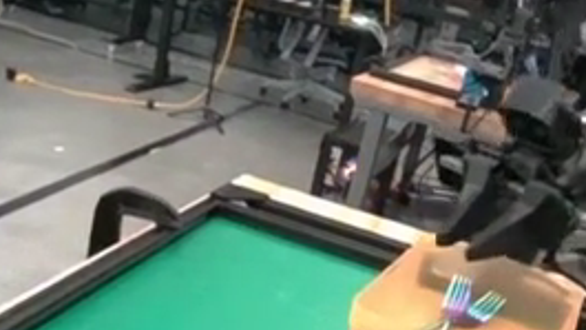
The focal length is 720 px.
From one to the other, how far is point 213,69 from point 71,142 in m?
1.721

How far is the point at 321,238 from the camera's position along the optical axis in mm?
886

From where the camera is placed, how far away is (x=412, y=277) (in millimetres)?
793

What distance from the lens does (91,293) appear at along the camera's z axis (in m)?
0.662

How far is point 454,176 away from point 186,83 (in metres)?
4.525

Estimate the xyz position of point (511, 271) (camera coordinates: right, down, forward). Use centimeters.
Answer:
(24.8, 12.0, 79.4)

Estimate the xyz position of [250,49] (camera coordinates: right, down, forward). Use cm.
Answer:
(-28.8, -79.1, 516.7)

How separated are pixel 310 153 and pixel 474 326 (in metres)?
3.373

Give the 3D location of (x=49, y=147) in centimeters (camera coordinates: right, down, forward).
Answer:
(-111.8, -7.3, 337.4)

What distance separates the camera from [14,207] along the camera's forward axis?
107.26 inches

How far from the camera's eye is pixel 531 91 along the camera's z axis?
0.548m

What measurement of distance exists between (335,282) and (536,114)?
345mm

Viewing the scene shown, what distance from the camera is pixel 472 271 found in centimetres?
81.5

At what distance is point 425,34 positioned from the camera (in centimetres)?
397.1

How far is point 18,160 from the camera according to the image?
315.3 cm

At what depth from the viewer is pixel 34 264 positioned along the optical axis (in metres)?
2.330

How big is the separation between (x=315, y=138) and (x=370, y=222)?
3.460 metres
